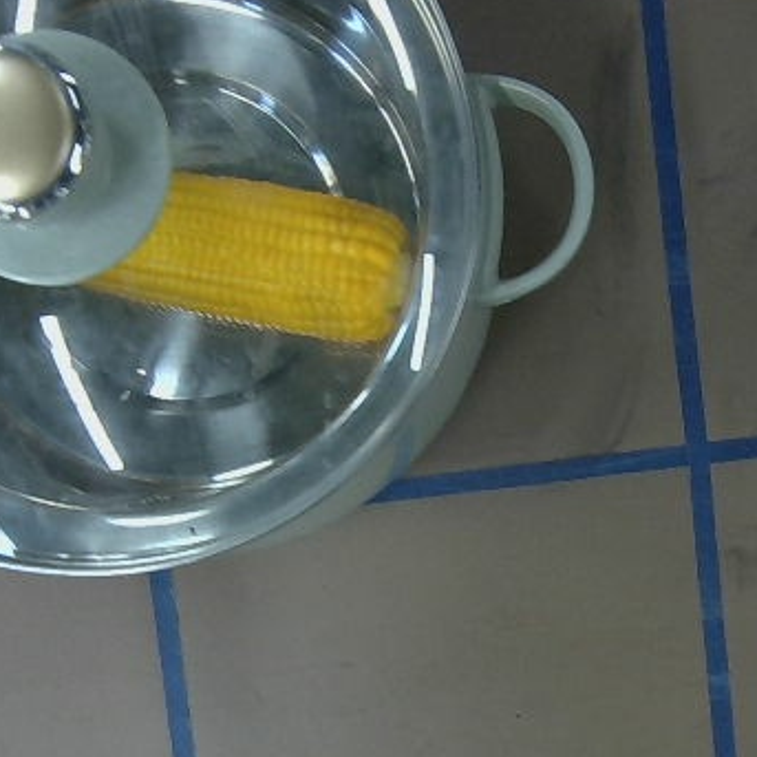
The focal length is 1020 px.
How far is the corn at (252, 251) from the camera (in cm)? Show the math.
Actual size ≈ 5.0 cm
Endpoints: (240, 323), (265, 184)
Apparent size = √((265 - 240)² + (323 - 184)²) = 141 px
Depth = focal length · actual size / apparent size = 1020 · 5.0 / 141 = 36.2 cm
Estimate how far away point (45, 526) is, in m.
0.34
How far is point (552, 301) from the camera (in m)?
0.44
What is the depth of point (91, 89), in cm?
26.0
